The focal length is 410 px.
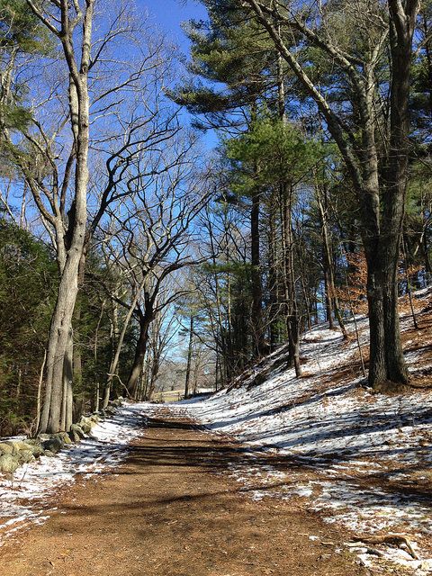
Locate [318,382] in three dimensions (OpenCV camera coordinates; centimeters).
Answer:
(264, 245, 1063)

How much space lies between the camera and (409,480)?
4.23 m

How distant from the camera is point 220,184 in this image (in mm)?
18203

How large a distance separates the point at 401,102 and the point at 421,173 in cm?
333

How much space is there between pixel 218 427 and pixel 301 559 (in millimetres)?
7999

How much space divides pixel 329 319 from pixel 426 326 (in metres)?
6.53

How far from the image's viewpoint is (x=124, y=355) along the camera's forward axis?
80.5 feet

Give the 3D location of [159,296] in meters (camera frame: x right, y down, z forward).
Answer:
(-3.32, 0.50, 24.31)

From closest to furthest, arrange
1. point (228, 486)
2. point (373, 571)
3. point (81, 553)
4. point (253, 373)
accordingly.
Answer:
point (373, 571), point (81, 553), point (228, 486), point (253, 373)

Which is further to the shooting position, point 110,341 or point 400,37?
point 110,341

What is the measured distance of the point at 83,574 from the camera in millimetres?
2572

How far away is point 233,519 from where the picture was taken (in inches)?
138

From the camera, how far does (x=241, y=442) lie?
25.4 ft

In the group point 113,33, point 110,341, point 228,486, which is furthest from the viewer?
point 110,341

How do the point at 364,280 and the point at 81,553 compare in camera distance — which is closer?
the point at 81,553

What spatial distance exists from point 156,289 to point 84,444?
10395 millimetres

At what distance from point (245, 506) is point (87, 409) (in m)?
20.5

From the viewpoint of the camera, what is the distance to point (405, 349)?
386 inches

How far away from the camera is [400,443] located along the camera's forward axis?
538 cm

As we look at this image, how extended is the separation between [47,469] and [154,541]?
2884mm

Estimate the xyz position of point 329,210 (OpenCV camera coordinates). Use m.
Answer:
(5.07, -3.47, 18.34)

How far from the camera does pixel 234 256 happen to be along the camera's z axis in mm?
24188
